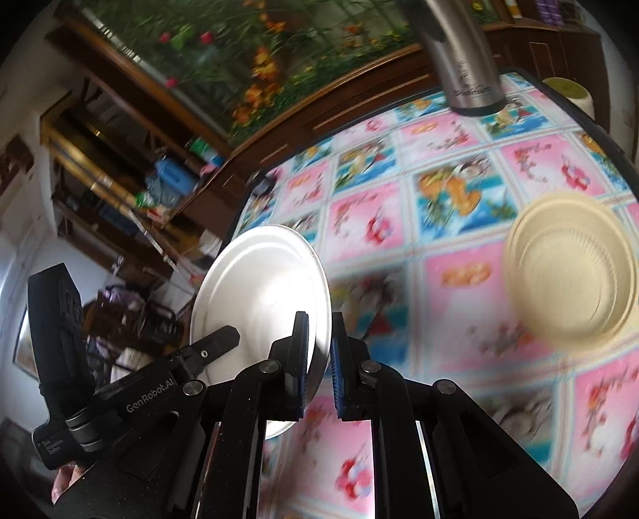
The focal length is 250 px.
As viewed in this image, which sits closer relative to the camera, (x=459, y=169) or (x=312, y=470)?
(x=312, y=470)

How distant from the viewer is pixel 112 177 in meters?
1.483

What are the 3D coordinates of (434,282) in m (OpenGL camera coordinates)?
(0.122, -0.023, -0.233)

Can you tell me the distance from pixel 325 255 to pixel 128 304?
3594 mm

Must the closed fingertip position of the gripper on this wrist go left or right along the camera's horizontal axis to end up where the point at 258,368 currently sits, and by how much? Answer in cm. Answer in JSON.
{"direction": "left", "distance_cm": 2.0}

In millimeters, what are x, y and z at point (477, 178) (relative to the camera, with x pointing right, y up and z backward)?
(208, 106, -255)

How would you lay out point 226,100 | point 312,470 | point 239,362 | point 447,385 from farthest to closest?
point 226,100 > point 312,470 > point 239,362 > point 447,385

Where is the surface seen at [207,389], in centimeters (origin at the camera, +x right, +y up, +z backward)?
(-3.4, -4.0, -6.3)

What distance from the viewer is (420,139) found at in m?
0.358

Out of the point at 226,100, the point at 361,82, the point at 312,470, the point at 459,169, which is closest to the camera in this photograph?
the point at 312,470

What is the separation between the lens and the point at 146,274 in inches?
127.70

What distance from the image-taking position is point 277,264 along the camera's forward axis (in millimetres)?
157

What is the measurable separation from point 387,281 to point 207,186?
4.808 ft

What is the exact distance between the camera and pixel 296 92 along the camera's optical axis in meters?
1.050

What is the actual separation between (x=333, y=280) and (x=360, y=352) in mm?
234

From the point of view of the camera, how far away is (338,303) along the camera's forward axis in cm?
29.8

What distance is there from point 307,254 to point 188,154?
1.664 m

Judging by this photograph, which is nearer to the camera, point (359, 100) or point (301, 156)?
point (301, 156)

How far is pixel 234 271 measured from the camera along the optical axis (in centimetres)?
16.6

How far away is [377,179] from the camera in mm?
372

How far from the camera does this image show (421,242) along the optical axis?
266 millimetres

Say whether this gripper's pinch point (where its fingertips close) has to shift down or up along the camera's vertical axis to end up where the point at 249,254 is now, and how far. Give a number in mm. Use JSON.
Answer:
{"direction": "up", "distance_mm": 40}

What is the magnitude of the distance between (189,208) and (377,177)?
1609 mm

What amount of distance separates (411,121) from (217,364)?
0.497 meters

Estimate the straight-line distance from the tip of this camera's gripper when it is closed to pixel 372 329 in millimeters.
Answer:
140

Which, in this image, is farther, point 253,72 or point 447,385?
point 253,72

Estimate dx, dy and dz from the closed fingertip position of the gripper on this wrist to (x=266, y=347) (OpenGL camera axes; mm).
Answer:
(-36, -25, -35)
